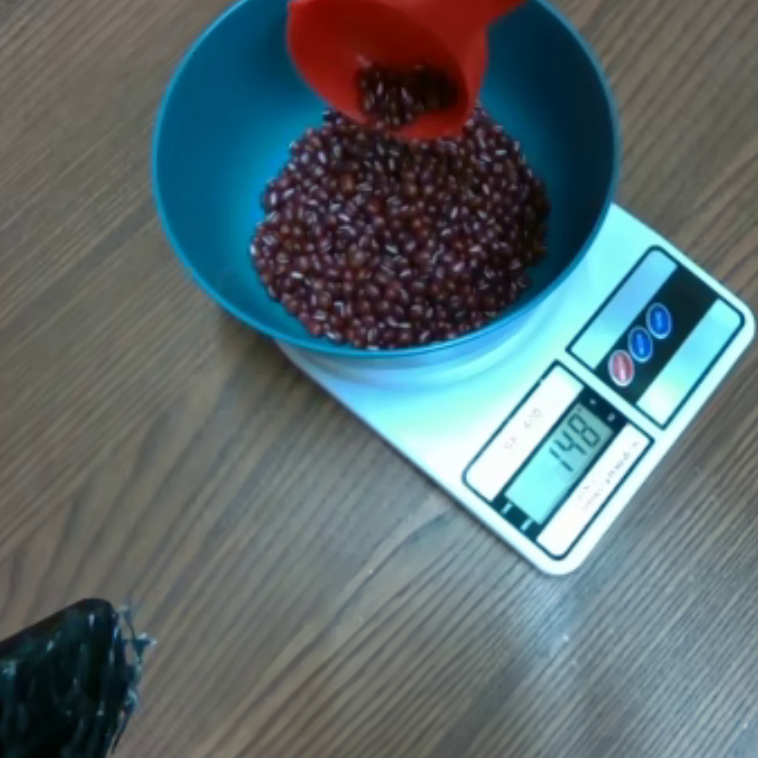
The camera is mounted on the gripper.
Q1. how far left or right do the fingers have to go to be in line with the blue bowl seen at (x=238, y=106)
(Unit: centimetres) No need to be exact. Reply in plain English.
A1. I need to move sideways to line up with the blue bowl seen at (x=238, y=106), and the move is 10 centimetres to the left.

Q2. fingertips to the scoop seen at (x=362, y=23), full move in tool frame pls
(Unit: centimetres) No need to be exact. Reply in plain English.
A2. In the tool frame, the offset from the fingertips to the scoop seen at (x=362, y=23) is 4 centimetres to the left, 7 centimetres up and 18 centimetres forward.

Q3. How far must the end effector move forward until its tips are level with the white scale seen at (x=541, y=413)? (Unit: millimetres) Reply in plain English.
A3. Along the gripper's pointing direction, the white scale seen at (x=541, y=413) lies ahead of the fingertips by 205 millimetres.

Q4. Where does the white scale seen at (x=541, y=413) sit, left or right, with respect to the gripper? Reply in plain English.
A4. For alignment with the white scale seen at (x=541, y=413), the direction of travel is right.

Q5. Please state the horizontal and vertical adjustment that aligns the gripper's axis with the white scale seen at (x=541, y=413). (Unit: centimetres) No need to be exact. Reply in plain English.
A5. The in-plane displacement from the gripper axis to the white scale seen at (x=541, y=413) amounts to 2 centimetres to the right and 8 centimetres down.

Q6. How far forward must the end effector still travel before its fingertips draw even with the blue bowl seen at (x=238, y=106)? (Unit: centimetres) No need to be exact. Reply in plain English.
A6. The forward distance from the fingertips along the gripper's pointing direction to the blue bowl seen at (x=238, y=106) is 24 centimetres.

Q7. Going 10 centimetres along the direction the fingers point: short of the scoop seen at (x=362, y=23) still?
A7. yes

